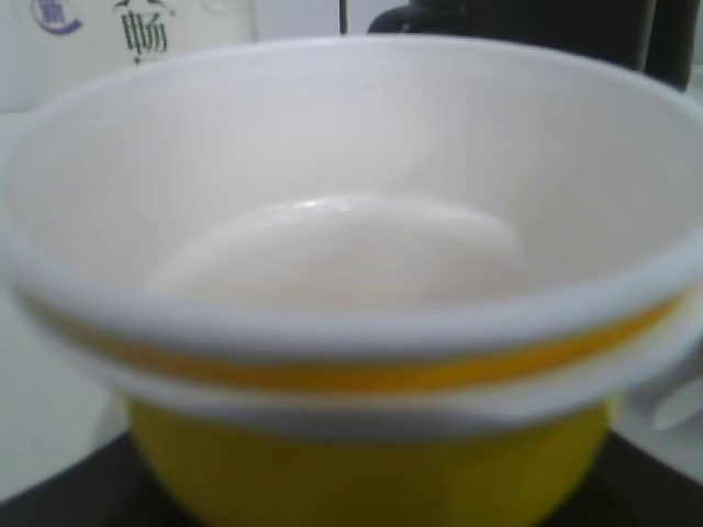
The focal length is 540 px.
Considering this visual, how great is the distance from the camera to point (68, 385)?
0.137 metres

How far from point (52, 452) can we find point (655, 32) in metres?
0.273

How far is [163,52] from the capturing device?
0.129m

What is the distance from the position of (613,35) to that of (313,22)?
19.4 cm

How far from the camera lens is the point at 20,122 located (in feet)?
0.993

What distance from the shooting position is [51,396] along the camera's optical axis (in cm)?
13.4

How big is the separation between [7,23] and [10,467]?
265 millimetres

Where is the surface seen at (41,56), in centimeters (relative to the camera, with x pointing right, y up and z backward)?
(-7.1, 4.3, -12.4)

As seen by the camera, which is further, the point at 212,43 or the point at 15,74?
the point at 15,74

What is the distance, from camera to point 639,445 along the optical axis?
12.0 centimetres

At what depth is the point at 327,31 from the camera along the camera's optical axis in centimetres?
32.2

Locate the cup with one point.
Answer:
(363, 473)

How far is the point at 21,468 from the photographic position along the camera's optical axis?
0.118 meters

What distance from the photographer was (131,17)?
0.123m

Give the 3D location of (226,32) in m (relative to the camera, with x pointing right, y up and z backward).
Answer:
(-0.030, 0.052, -0.133)

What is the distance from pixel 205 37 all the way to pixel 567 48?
0.350 ft
